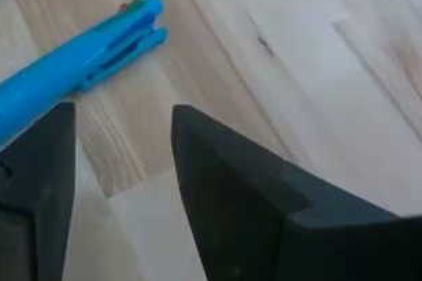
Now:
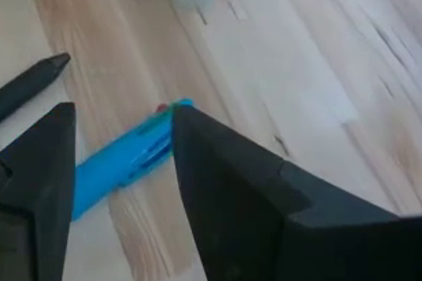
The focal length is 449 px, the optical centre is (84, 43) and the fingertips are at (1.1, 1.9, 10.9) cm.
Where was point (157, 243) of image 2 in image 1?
[126, 147]
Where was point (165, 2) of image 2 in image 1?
out of view
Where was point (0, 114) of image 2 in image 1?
out of view
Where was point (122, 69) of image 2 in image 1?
out of view
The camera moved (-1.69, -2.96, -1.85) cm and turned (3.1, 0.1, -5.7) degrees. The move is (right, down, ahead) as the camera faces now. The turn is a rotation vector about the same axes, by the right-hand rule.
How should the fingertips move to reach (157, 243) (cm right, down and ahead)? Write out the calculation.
Same point in image 1: (126, 147)
Lens distortion: small
Corrected for the turn = (126, 147) rotated by (-3.1, -0.1, 5.7) degrees = (114, 177)
Shift in y = 177 - 243 = -66 px
Pixels from centre = 177 - 43 = 134 px
Depth = (focal length * move down - pixels from centre * move ahead) / shift = (449 * (-2.96) - 134 * (-1.85)) / (-66) = (-1329.04 - (-247.9)) / (-66) = -1081.14 / (-66) = 16.4 cm
Right of the camera = (x - centre x) * depth / focal length = (157 - 84) * 16.4 / 449 = 2.7 cm
Down from the camera = (y - centre y) * depth / focal length = (243 - 43) * 16.4 / 449 = 7.3 cm
From the fingertips = (right, down, depth) - fingertips = (2.7, 7.3, 16.4) - (1.1, 1.9, 10.9) = (1.6, 5.4, 5.5) cm
Is that point where the fingertips would close? no
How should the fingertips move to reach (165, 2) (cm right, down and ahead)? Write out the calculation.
Same point in image 1: out of view, so can't triangulate
Depth ≈ 23.4 cm
Right of the camera = (x - centre x) * depth / focal length = (165 - 84) * 23.4 / 449 = 4.2 cm
Down from the camera = (y - centre y) * depth / focal length = (2 - 43) * 23.4 / 449 = -2.1 cm
From the fingertips = (right, down, depth) - fingertips = (4.2, -2.1, 23.4) - (1.1, 1.9, 10.9) = (3.1, -4.0, 12.5) cm
Is that point where the fingertips would close? no
